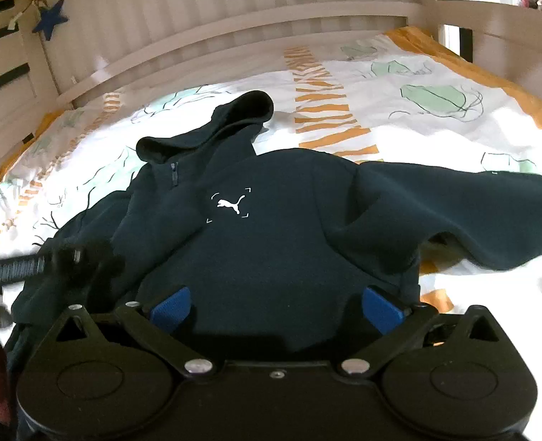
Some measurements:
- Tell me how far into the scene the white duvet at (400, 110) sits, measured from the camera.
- 0.360 m.
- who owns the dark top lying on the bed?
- can't tell from a photo
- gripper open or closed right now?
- open
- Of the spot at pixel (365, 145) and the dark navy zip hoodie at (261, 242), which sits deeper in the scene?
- The spot at pixel (365, 145).
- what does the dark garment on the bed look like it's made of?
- fabric
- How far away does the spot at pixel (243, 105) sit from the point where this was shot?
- 0.368 m.
